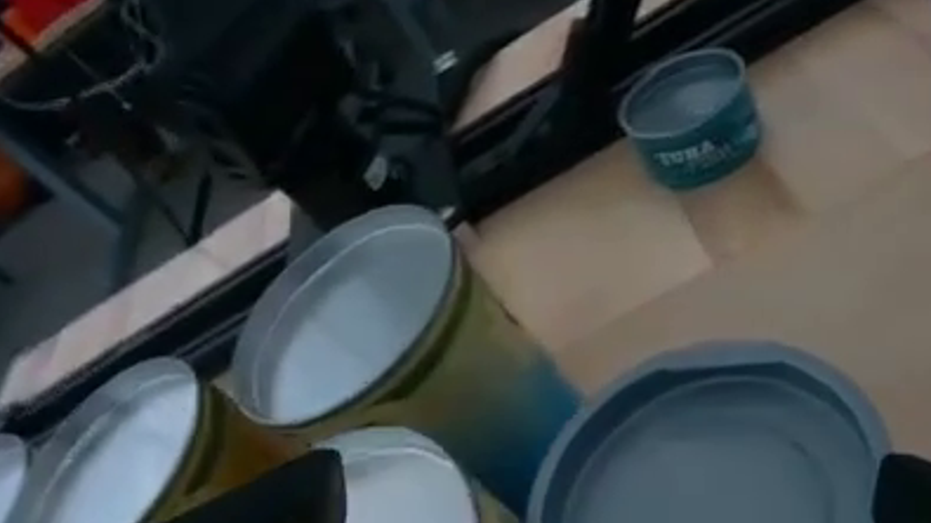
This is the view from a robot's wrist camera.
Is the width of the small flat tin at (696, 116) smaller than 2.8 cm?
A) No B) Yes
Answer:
A
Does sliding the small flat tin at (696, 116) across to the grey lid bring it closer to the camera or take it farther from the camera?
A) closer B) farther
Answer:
A
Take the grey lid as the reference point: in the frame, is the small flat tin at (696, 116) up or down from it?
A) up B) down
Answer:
A
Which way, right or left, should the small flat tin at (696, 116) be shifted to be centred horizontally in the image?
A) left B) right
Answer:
A
